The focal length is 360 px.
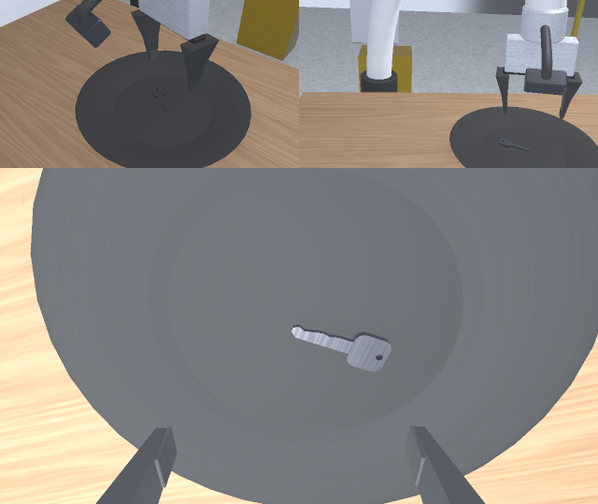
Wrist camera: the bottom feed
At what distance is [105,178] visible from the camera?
15.1cm

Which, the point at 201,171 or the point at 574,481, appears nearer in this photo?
the point at 201,171

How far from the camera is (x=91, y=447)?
25.9 cm

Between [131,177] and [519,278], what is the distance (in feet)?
0.585

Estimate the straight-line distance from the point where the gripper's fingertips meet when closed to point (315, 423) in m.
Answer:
0.092

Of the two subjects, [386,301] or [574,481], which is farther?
[574,481]

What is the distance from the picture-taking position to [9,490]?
0.290m

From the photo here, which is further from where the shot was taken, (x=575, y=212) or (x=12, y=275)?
(x=12, y=275)

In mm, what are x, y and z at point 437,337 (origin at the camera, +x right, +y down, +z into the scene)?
(74, 1, 195)

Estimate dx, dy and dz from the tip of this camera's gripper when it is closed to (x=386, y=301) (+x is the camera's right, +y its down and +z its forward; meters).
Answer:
(0.048, -0.058, 0.045)

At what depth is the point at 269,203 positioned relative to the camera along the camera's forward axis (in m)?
0.164

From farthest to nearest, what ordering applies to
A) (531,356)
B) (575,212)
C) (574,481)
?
(574,481) → (531,356) → (575,212)

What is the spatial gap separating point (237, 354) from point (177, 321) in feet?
0.123

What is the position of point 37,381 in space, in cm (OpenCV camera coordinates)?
(-16.5, 2.9, 23.0)

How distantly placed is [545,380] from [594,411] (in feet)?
0.213

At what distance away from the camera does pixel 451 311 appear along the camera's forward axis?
187 mm

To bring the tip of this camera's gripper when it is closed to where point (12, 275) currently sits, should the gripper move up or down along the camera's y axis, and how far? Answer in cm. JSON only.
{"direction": "up", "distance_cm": 7.2}

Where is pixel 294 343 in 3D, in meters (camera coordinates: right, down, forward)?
(-0.003, 0.004, 0.201)

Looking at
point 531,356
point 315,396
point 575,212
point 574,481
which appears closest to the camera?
point 575,212

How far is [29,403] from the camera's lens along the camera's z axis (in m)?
0.240

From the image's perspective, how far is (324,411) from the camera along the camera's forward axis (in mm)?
226

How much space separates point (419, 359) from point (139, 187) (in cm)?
16.3

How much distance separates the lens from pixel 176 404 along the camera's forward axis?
0.221 metres

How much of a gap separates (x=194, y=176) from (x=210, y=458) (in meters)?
0.170

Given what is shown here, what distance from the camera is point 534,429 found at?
0.230m

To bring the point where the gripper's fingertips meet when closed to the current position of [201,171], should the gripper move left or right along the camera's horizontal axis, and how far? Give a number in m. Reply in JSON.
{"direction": "left", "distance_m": 0.039}
